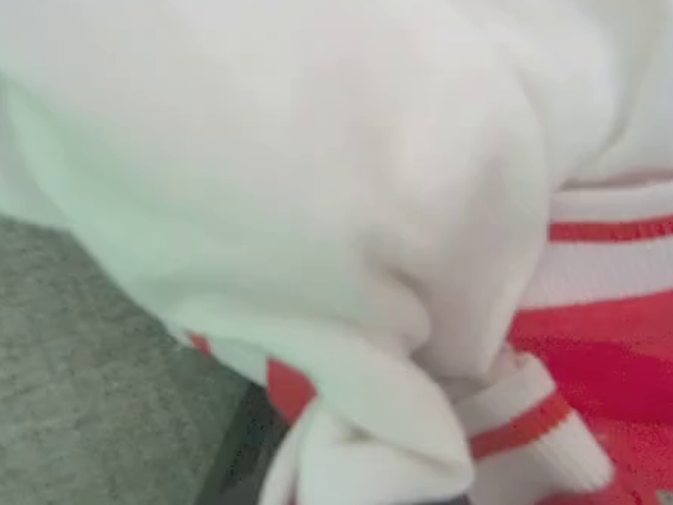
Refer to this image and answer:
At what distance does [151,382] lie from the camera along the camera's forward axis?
8.9cm

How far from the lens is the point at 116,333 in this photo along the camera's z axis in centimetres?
8.8

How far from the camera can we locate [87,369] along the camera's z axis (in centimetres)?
8.7

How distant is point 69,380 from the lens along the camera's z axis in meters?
0.086

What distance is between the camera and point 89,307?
0.088 meters

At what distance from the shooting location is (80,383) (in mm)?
86
